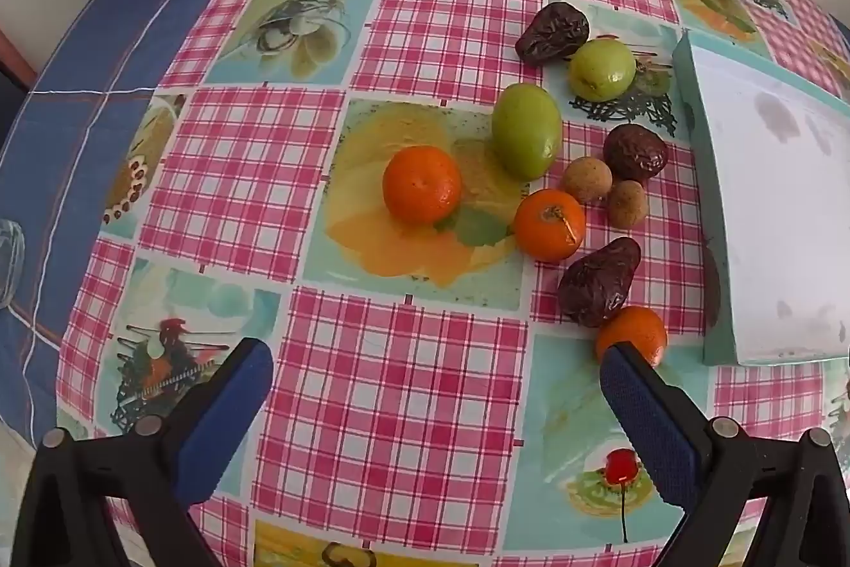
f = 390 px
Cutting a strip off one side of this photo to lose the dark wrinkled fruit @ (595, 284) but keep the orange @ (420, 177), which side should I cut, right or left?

Right.

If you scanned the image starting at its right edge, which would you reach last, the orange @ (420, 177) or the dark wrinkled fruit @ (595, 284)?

The orange.

